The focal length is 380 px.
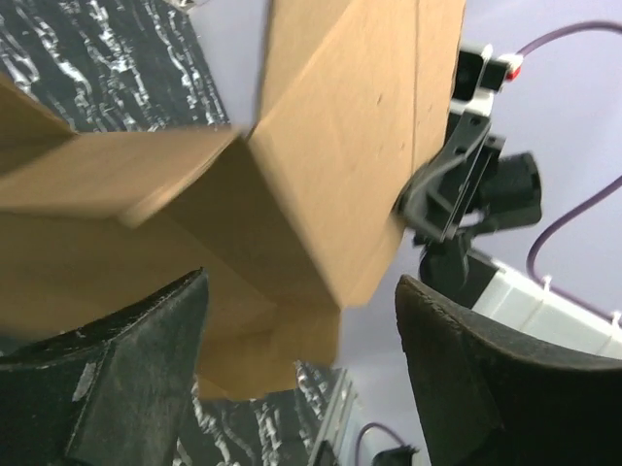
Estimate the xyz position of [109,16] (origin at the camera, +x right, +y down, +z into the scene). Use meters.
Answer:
(-0.229, -0.258, 0.443)

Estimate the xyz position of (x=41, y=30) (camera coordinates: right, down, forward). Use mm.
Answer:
(-239, -187, 343)

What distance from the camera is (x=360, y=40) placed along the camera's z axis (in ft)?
0.382

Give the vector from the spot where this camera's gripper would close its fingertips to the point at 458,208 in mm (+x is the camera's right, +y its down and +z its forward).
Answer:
(124, -41, 151)

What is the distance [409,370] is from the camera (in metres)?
0.130

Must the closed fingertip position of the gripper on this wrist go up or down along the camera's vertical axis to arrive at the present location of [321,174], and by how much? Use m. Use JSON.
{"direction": "up", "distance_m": 0.040}

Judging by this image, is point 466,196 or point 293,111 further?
point 466,196

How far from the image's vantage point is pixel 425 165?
0.816 ft

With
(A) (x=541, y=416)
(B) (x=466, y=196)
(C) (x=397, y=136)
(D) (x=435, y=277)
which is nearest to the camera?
(A) (x=541, y=416)

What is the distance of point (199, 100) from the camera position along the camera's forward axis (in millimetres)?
582

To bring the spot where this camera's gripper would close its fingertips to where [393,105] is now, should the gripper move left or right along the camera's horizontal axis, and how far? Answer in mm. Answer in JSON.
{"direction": "right", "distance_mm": 39}

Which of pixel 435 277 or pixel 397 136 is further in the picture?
pixel 435 277

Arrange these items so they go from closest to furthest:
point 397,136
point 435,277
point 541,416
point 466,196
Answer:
point 541,416 → point 397,136 → point 466,196 → point 435,277

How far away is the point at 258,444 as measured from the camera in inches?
16.89

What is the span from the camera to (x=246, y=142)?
95mm

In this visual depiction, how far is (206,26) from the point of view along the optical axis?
2.329 ft

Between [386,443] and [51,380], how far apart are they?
838 mm

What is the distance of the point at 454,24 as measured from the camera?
17.8 centimetres

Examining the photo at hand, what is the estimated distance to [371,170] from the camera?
171mm

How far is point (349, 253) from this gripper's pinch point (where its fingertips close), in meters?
0.055

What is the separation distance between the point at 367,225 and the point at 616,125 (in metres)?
0.566

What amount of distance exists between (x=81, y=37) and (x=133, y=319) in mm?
414

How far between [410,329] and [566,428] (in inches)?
2.86

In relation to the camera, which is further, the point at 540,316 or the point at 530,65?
the point at 530,65

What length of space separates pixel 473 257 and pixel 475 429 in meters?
0.317

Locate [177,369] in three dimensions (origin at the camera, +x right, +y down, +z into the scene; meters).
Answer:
(-0.039, 0.041, 0.117)

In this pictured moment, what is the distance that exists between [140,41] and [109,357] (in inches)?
20.65
